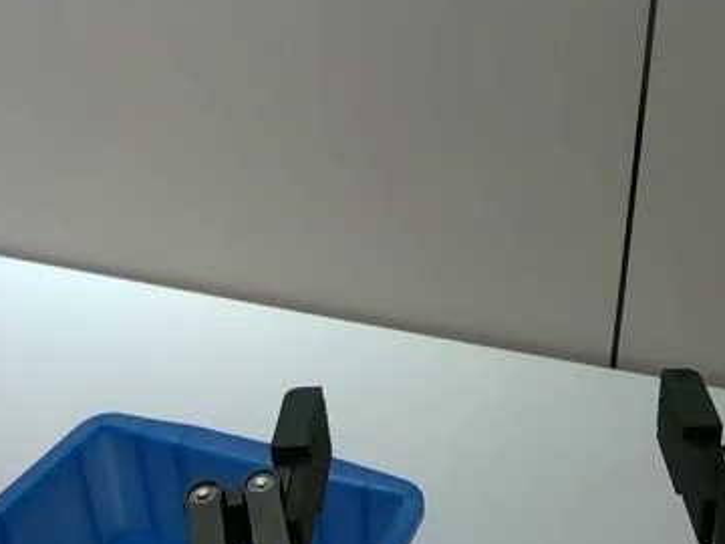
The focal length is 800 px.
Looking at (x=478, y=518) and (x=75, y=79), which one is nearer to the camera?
(x=478, y=518)

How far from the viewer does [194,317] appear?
25.25 inches

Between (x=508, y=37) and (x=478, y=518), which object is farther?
(x=508, y=37)

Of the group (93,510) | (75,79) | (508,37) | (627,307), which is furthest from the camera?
(75,79)

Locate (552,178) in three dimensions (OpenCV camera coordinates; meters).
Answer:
(0.128, -0.063, 0.522)

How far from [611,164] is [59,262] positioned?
0.49 metres

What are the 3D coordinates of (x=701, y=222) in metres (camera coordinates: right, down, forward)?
(0.221, -0.031, 0.493)

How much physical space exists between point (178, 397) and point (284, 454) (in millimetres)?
418

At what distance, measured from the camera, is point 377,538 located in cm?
37.9

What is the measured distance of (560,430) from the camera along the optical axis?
504 millimetres

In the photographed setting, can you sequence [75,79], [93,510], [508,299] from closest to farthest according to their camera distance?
1. [93,510]
2. [508,299]
3. [75,79]

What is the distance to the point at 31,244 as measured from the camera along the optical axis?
740 millimetres

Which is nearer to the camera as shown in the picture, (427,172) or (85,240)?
(427,172)

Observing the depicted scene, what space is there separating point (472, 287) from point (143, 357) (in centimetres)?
24.1

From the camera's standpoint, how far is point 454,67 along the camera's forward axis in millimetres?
515

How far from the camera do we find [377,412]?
1.743 ft

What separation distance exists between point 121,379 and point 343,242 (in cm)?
18.1

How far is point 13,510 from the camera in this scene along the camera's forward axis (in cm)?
37.5

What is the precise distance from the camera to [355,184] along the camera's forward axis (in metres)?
0.59

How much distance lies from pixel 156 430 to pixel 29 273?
362 mm

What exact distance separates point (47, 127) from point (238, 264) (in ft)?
0.63

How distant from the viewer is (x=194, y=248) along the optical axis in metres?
0.67

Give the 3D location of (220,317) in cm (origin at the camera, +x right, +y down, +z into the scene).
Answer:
(-10.8, 3.4, 63.9)
